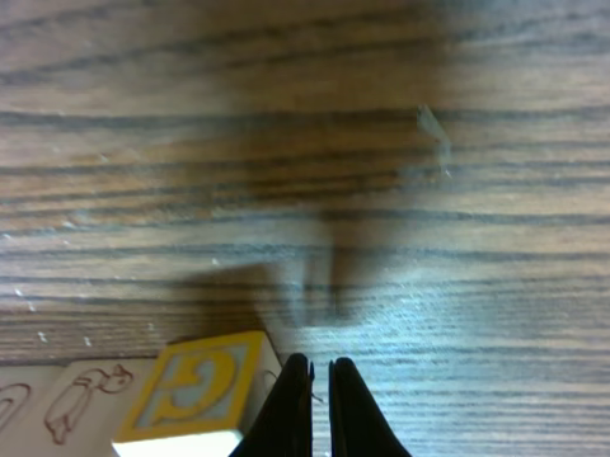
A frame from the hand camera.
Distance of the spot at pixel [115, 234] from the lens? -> 10.0 centimeters
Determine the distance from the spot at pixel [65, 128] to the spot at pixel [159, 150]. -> 2.0 centimeters
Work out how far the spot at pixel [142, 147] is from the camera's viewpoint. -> 8.9 centimeters
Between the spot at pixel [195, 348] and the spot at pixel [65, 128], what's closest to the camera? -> The spot at pixel [65, 128]
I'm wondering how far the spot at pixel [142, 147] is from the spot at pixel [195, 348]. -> 5.3 centimeters
